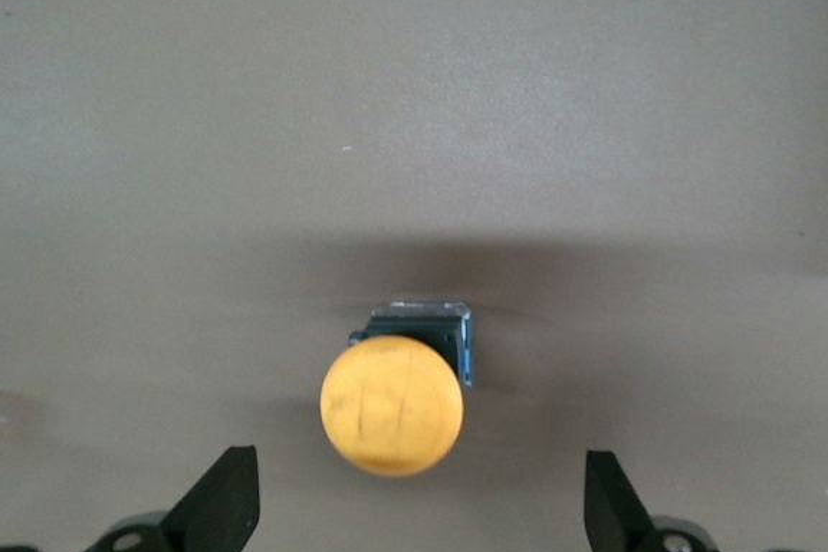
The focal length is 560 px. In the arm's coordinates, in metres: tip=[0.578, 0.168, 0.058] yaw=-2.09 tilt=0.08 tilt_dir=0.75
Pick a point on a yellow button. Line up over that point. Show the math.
Yellow button: pixel (391, 400)
Going straight down, the gripper lands at: (427, 464)
Offset right in the picture ≈ -0.006 m
Offset up in the picture ≈ 0.025 m
Picture right, in the arm's axes = (cos(yaw), sin(yaw)) = (cos(-2.09), sin(-2.09)) = (-0.496, -0.868)
Picture up, in the arm's axes = (-sin(yaw), cos(yaw)) = (0.868, -0.496)
Move = offset right · picture right + offset up · picture up = -0.006 · (-0.496, -0.868) + 0.025 · (0.868, -0.496) = (0.025, -0.007) m
New position = tip + move = (0.578, 0.168) + (0.025, -0.007) = (0.603, 0.161) m
Length of the move = √(0.025² + (-0.007)²) = 0.026 m
Lined up before moving (within 0.02 m)? 0.026 ≥ 0.02, so no
